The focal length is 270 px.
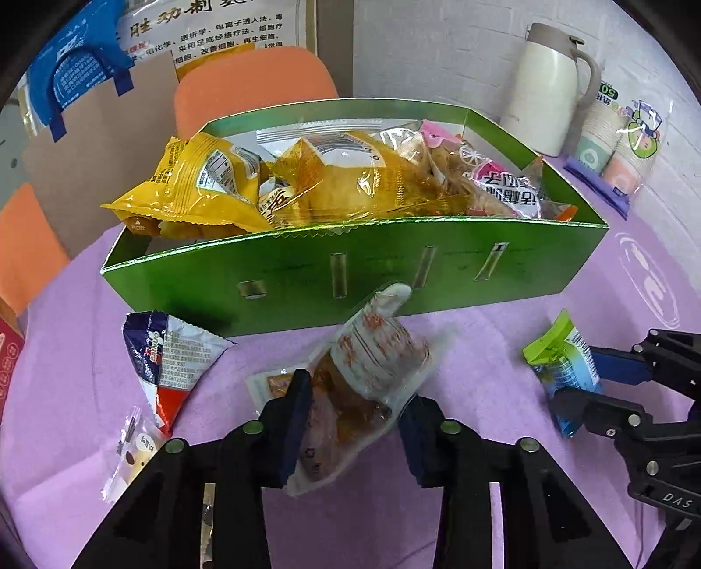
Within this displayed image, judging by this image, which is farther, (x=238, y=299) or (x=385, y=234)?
(x=238, y=299)

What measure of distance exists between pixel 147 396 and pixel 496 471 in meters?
0.15

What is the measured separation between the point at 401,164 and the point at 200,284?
0.326ft

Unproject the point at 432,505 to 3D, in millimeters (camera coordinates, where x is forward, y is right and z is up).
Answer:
(95, 37, -91)

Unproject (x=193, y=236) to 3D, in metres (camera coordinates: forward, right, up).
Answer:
(0.109, -0.075, 0.034)

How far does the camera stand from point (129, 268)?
84mm

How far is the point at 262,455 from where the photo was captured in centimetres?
6.8

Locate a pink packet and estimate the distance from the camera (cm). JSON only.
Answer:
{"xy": [504, 184], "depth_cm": 11.7}

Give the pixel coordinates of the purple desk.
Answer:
(66, 350)

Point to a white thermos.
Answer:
(552, 88)

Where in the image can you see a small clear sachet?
(132,447)

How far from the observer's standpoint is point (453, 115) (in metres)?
0.22

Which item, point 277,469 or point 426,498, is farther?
point 426,498

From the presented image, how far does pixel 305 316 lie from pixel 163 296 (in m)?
0.07

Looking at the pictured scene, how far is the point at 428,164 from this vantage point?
0.396 ft

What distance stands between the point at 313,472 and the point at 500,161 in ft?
0.88

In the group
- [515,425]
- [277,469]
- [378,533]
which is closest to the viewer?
[277,469]

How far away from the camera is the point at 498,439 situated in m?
0.11

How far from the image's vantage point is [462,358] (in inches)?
5.37

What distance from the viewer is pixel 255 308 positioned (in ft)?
0.40

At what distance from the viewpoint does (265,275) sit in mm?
103

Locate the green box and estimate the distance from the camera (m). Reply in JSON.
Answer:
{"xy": [351, 272], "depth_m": 0.109}
